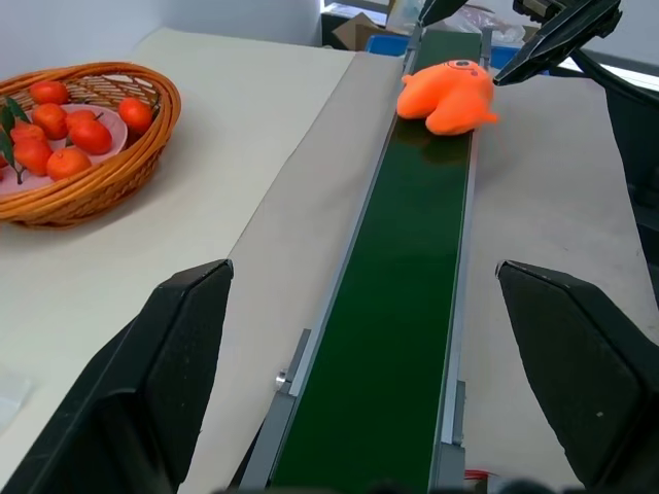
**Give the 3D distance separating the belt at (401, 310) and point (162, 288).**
20 centimetres

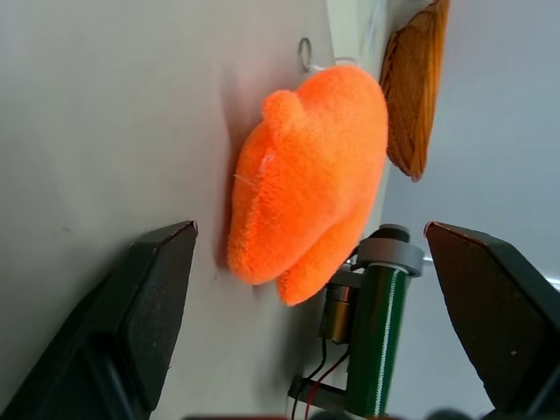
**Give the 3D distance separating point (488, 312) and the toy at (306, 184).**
6 centimetres

